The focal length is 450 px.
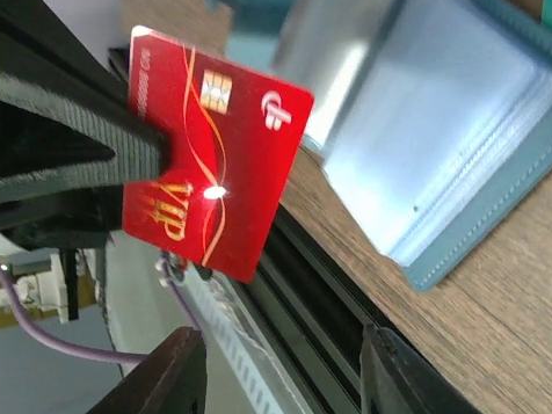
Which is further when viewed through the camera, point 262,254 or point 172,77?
point 262,254

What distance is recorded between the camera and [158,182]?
155mm

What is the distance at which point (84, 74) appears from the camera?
14.0 cm

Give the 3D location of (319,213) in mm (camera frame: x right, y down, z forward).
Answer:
(24, 4, 253)

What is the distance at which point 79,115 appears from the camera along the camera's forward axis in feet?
0.439

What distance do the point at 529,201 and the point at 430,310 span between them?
0.217 feet

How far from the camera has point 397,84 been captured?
0.173 meters

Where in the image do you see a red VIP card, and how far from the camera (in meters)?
(215, 175), 0.147 meters

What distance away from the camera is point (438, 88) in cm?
15.8

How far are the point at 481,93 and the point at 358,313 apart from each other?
133mm

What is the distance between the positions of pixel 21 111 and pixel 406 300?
0.175m

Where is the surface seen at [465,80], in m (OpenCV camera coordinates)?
(0.063, -0.042, 0.149)

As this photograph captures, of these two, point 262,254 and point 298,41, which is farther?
point 262,254

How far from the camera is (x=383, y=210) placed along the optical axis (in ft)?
0.619

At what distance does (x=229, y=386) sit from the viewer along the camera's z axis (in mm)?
397

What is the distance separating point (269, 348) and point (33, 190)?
0.212m

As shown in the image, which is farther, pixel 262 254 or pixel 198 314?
pixel 198 314

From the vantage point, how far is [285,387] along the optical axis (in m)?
0.309
